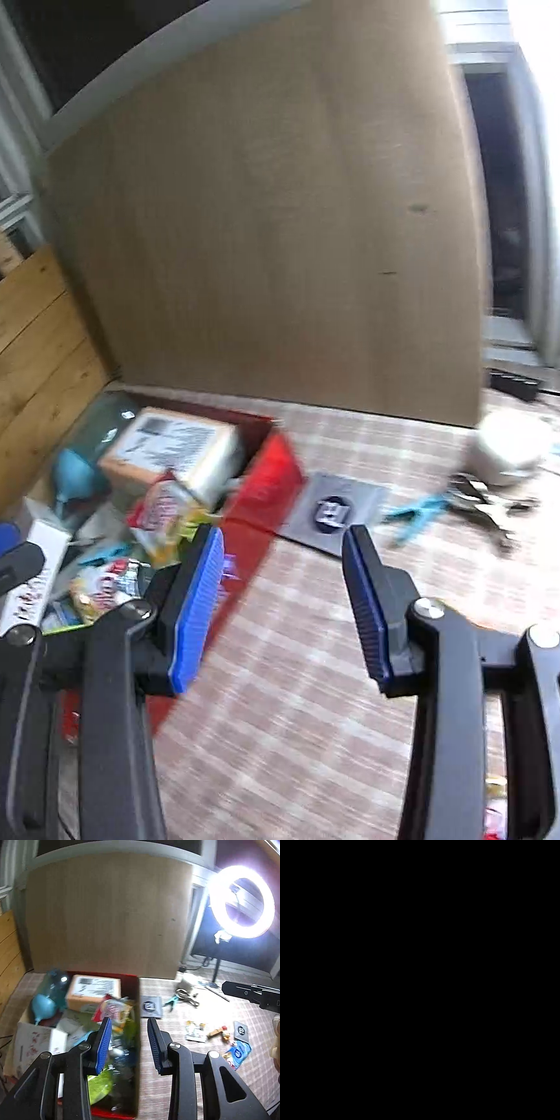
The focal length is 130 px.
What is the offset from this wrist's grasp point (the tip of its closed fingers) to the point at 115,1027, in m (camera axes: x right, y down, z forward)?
(-0.034, 0.046, 0.099)

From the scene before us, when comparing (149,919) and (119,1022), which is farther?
(149,919)

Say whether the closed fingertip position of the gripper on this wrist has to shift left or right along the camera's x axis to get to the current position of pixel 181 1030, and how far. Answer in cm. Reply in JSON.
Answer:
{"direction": "right", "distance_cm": 12.4}

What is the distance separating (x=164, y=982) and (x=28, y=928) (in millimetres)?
532

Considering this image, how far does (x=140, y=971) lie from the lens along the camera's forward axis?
44.5cm

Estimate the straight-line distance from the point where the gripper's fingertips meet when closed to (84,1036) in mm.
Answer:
141

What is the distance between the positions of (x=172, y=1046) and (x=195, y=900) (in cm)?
49.1

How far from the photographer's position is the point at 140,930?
37.5cm

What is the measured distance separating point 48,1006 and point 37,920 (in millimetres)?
318

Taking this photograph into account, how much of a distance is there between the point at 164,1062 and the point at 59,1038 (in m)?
0.17

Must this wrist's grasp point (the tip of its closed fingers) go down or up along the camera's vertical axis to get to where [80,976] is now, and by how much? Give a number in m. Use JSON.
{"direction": "up", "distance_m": 0.049}

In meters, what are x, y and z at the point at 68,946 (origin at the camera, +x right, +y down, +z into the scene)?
(-0.233, -0.112, 0.378)

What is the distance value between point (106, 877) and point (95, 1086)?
0.47m

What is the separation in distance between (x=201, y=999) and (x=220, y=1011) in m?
0.09

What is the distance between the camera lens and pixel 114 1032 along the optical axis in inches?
8.92

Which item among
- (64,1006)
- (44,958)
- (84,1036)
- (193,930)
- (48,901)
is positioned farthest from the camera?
(193,930)

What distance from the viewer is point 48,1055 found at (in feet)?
0.18

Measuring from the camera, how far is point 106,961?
418mm

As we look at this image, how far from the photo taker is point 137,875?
28.6 cm

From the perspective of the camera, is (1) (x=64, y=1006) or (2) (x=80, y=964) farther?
(2) (x=80, y=964)

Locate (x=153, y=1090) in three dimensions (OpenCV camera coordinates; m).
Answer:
(0.033, 0.229, 0.204)

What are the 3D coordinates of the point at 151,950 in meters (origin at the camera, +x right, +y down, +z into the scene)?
(0.037, -0.095, 0.409)

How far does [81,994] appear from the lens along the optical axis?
0.807 feet

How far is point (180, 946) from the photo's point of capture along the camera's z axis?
409 mm

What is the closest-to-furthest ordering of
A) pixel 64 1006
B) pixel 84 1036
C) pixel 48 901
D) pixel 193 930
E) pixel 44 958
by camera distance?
pixel 84 1036, pixel 64 1006, pixel 48 901, pixel 44 958, pixel 193 930

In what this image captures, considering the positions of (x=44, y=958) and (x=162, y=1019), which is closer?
(x=162, y=1019)

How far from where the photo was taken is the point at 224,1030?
0.32m
